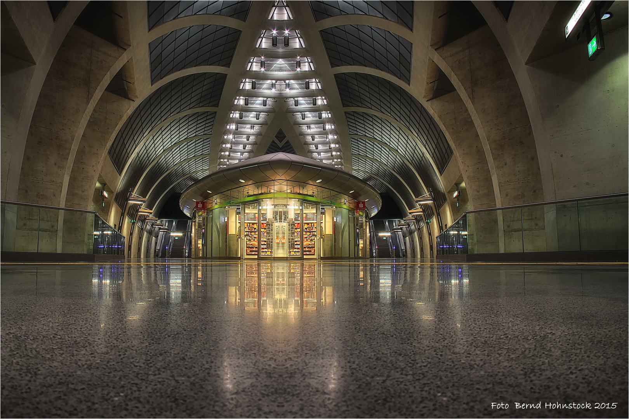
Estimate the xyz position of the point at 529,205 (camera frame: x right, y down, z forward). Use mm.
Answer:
(7494, -142, 13320)

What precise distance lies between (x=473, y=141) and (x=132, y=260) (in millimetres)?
18825

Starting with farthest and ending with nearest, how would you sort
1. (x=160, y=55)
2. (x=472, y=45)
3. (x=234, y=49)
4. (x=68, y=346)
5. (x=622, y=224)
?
(x=234, y=49) → (x=160, y=55) → (x=472, y=45) → (x=622, y=224) → (x=68, y=346)

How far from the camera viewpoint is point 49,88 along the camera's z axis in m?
16.7

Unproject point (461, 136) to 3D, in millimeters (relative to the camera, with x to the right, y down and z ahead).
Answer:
(8268, -4118, 21531)

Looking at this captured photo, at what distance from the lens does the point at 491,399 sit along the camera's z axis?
2.00ft

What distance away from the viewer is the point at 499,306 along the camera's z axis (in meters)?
1.73

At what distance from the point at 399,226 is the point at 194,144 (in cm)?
3342

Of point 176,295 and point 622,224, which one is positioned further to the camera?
point 622,224

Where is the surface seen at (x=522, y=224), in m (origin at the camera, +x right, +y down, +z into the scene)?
(7.27, 0.51, 13.41)

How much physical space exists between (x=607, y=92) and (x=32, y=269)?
53.3 ft

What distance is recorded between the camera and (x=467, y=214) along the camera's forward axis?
15.5m

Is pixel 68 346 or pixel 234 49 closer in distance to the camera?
pixel 68 346

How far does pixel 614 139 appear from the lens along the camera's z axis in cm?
1245

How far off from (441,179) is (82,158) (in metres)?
24.5

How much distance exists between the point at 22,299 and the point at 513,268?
22.0ft

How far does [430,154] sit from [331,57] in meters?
10.9

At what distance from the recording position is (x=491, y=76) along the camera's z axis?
17.5 metres

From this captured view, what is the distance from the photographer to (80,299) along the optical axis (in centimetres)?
203

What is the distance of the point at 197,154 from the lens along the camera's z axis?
47.3 meters

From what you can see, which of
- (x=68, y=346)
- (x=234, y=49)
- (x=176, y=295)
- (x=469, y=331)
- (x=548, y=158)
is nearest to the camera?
(x=68, y=346)

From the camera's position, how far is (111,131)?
22.0 metres

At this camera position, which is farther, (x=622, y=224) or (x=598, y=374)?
(x=622, y=224)
